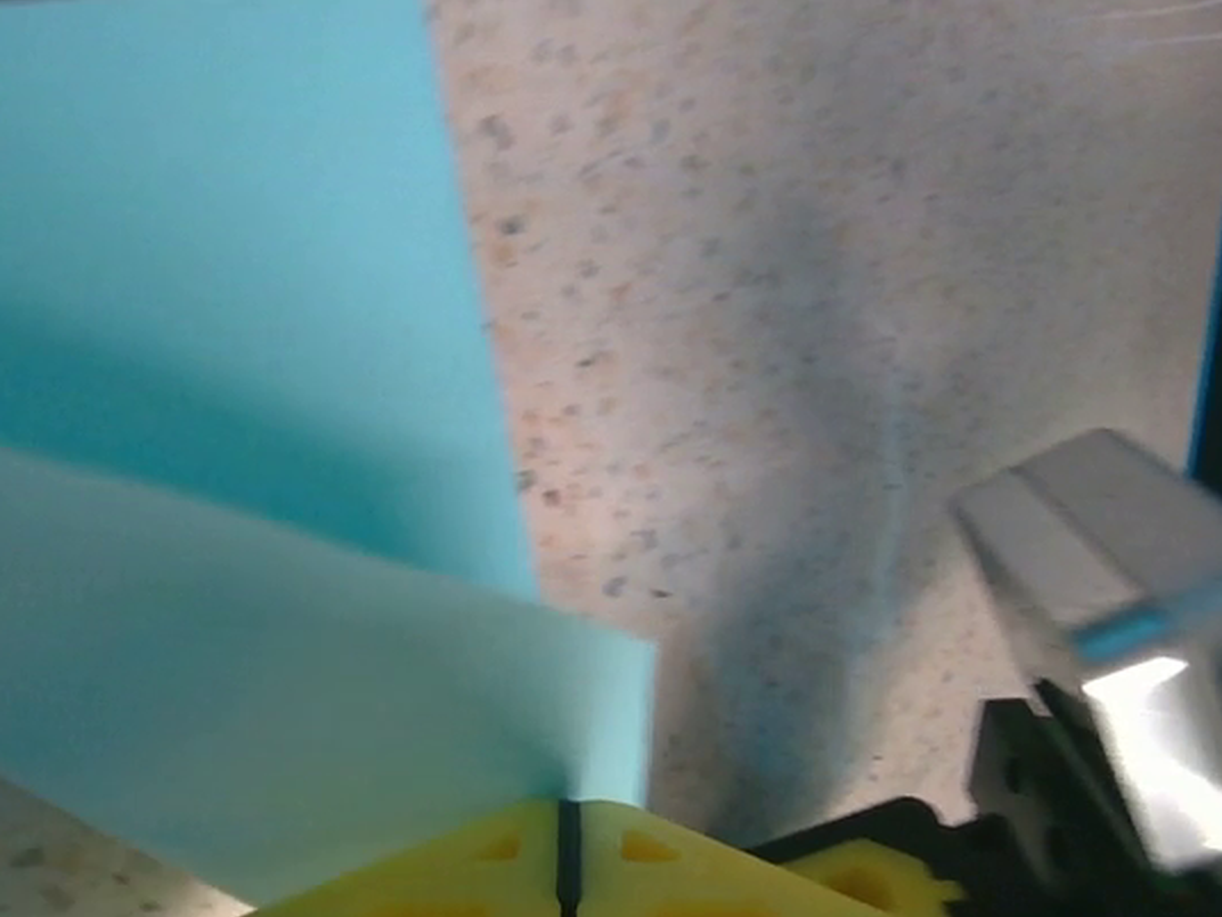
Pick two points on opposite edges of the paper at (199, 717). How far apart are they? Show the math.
Actual size ≈ 3.5 cm
Edge pixels: (158, 854), (261, 520)
Size in pixels = √((261 - 158)² + (854 - 520)²) = 350 px
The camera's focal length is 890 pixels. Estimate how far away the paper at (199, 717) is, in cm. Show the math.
Distance from the camera = focal length · actual size / size in pixels = 890 · 3.5 / 350 = 8.9 cm
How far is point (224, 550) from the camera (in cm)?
8.7
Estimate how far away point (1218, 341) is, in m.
0.50
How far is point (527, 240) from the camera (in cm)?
11.0
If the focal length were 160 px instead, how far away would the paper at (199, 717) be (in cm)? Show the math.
Distance from the camera = focal length · actual size / size in pixels = 160 · 3.5 / 350 = 1.6 cm
